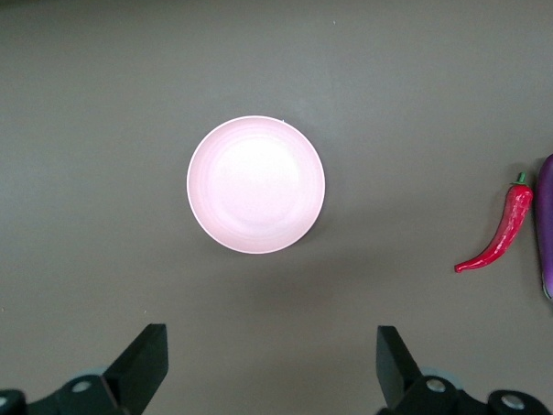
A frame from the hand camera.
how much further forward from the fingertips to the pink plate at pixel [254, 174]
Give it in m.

Around 0.37 metres

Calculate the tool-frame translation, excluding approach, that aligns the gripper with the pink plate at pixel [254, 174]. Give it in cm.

5 centimetres left; 7 centimetres up

